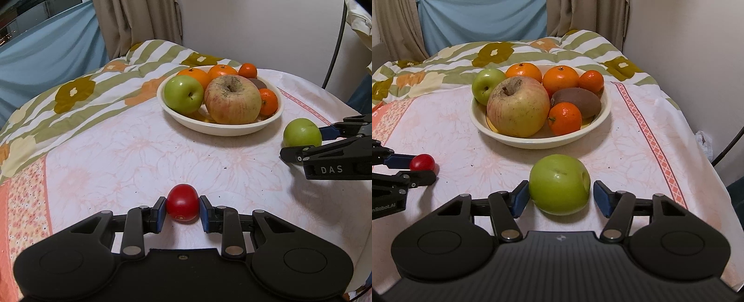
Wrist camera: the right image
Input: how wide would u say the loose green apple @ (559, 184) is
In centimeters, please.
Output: 4.5 centimeters
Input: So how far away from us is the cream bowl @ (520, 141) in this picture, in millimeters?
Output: 165 millimeters
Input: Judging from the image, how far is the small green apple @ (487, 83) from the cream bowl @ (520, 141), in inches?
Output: 4.0 inches
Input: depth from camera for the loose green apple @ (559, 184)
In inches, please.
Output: 4.4 inches
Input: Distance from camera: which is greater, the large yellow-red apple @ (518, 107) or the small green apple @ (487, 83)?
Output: The small green apple
